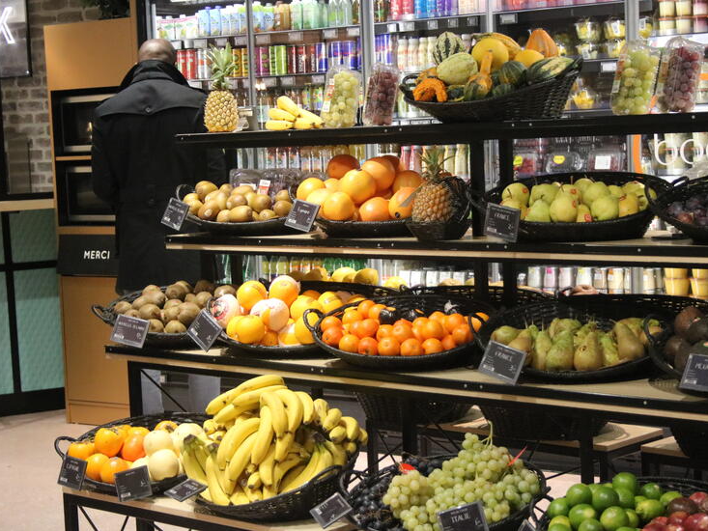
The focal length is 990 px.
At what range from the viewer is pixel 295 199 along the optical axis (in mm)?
3538

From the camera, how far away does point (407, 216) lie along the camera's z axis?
3305 mm

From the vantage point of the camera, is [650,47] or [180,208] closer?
[650,47]

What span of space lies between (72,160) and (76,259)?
612 mm

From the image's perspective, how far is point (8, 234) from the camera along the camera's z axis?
638 cm

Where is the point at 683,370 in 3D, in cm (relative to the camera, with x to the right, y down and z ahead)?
(88, 28, 262)

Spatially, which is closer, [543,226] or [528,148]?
[543,226]

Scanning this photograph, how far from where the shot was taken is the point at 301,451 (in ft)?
9.96

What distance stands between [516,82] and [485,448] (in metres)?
1.10

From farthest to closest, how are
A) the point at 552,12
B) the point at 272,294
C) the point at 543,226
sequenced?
the point at 552,12, the point at 272,294, the point at 543,226

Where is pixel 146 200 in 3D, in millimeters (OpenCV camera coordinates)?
(-1054, -331, 5016)

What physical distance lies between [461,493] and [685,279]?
3198 millimetres

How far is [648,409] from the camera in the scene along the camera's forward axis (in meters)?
2.61

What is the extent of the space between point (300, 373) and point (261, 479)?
0.43 meters

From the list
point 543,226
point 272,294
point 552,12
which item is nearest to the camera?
point 543,226

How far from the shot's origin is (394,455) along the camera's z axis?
4994 mm

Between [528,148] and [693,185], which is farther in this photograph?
[528,148]

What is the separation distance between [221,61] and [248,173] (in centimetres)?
48

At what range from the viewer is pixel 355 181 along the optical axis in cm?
341

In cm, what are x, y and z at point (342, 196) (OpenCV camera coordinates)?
(-4, -24, 337)

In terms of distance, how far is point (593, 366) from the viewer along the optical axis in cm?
281

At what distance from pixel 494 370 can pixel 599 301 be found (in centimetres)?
69

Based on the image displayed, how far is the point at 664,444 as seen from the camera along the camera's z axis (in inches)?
136
